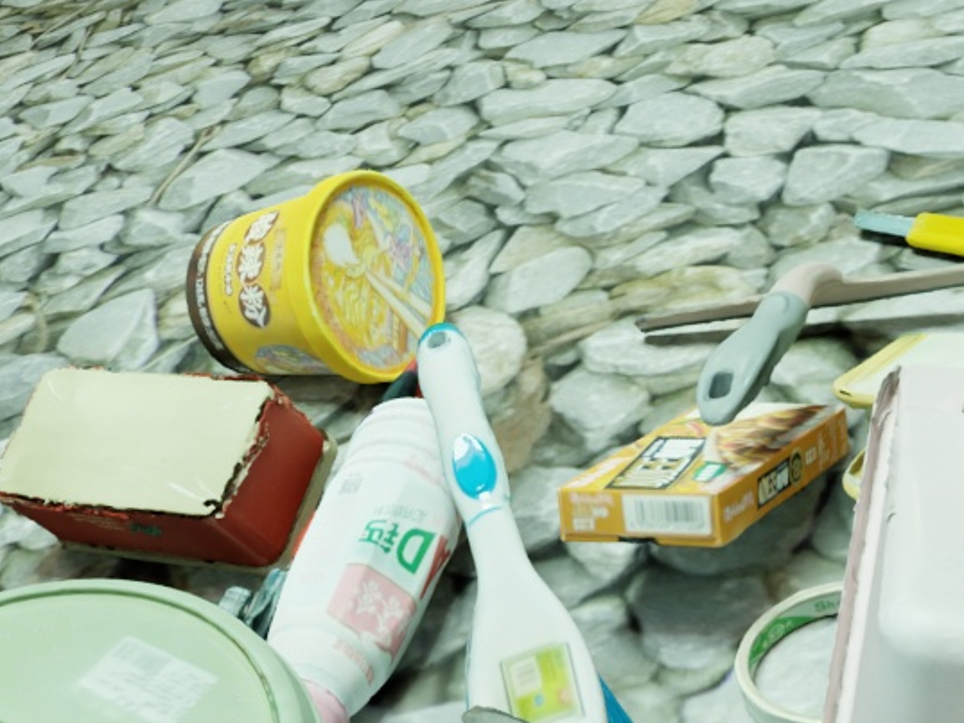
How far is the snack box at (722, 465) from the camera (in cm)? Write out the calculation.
Endpoints: (557, 493), (848, 453)
Physical span ≈ 13.0 cm
Apparent span = √((848 - 557)² + (493 - 453)²) = 294 px
Focal length ≈ 1650 px
Depth = focal length · physical span / apparent span = 1650 · 13.0 / 294 = 73.0 cm
